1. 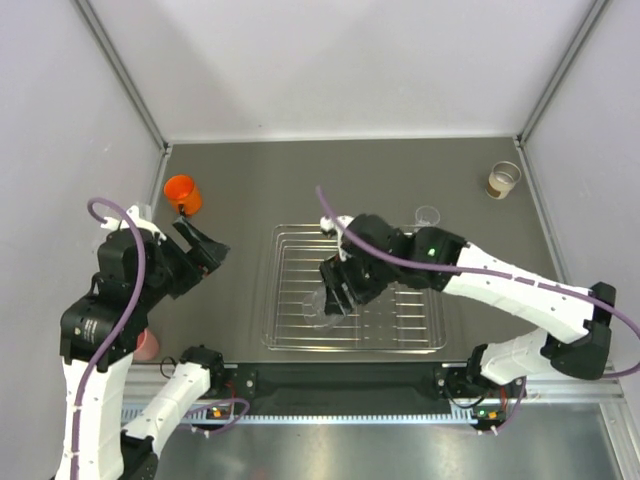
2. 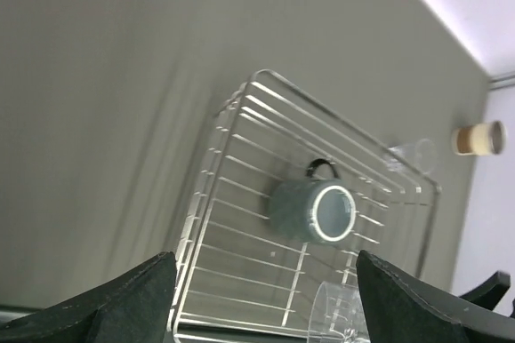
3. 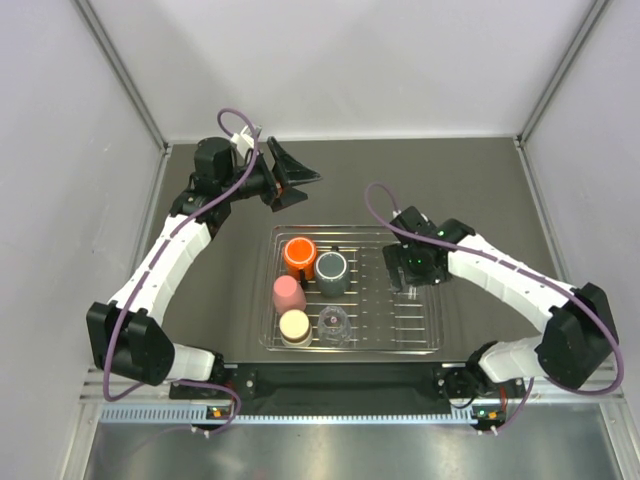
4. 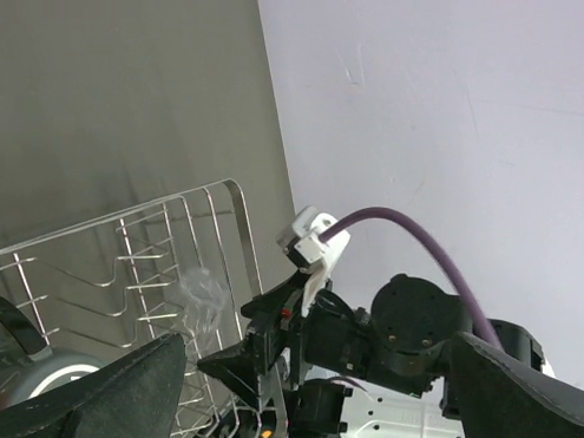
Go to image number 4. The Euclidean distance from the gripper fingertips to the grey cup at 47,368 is 199 millimeters.
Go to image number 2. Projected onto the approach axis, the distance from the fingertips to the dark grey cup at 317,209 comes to 197 millimeters.
